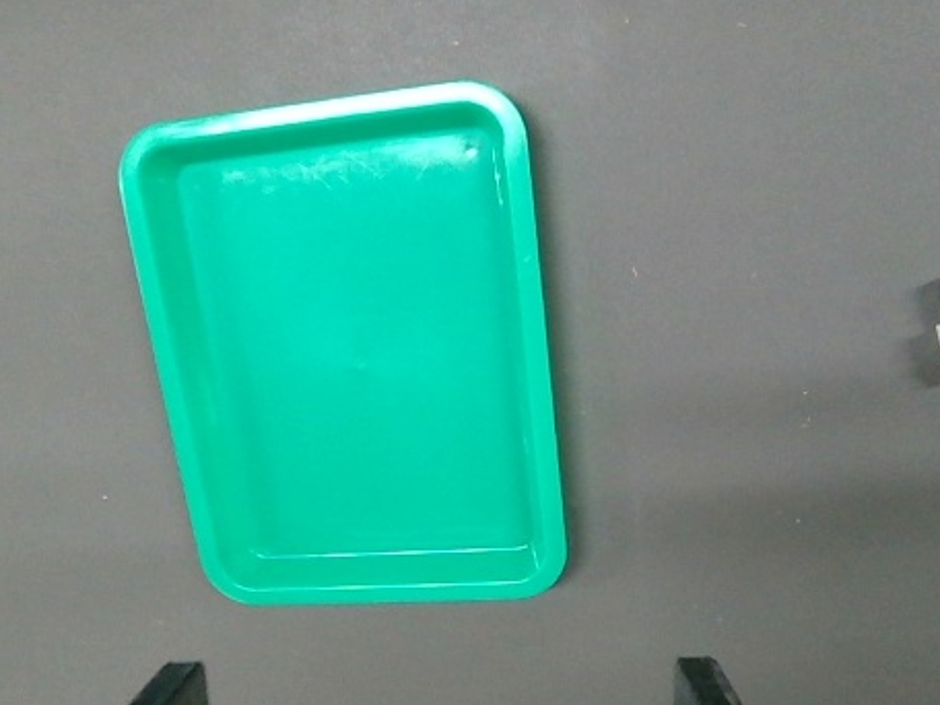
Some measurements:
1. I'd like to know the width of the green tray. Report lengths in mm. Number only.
265
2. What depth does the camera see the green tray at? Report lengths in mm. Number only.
490
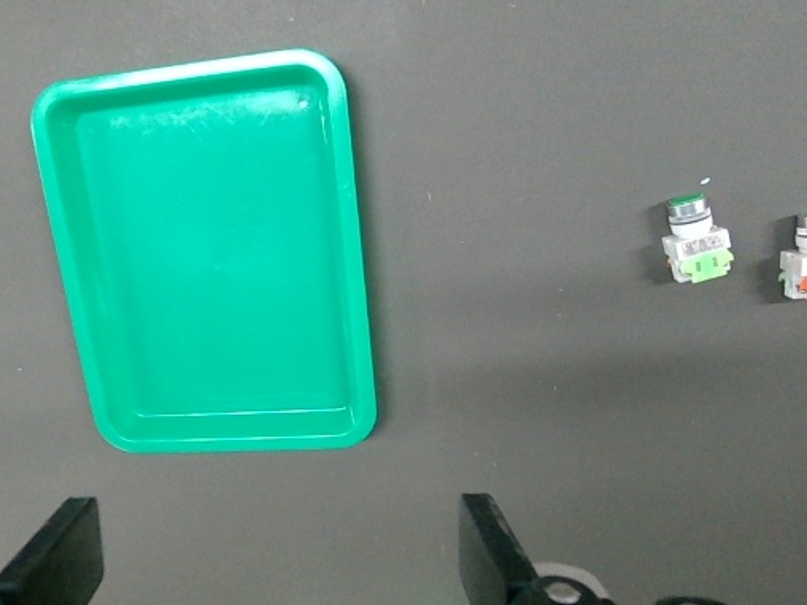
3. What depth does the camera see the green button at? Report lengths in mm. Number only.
453
